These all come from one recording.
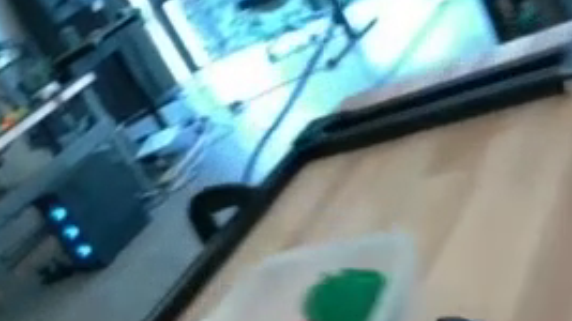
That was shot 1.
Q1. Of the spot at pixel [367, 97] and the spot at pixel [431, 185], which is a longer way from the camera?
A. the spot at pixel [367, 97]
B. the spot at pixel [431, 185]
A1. A.

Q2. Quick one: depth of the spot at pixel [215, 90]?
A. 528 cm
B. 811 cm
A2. A.

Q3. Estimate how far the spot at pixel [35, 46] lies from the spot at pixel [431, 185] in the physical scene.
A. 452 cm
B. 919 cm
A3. A.

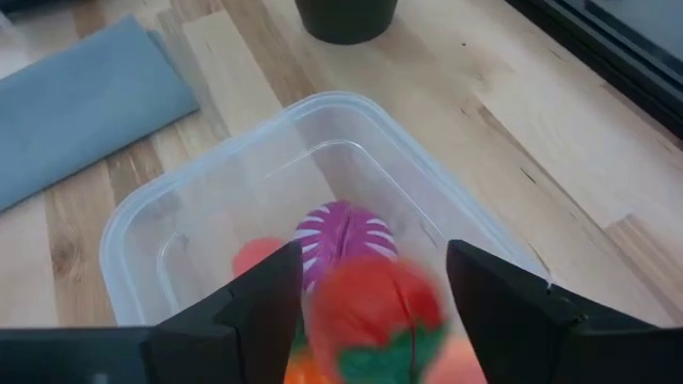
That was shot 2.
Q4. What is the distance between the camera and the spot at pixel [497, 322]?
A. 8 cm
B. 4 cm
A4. A.

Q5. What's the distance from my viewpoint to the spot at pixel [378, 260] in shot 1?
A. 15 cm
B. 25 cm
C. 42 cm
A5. C.

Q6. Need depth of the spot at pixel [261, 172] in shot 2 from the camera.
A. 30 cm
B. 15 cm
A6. B.

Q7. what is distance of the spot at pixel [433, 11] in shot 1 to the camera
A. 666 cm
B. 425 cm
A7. B.

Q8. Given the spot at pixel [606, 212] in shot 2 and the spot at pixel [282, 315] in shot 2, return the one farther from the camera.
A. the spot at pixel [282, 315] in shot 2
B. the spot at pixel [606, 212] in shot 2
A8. B.

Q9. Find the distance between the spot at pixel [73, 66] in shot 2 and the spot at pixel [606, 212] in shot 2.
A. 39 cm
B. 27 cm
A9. A.

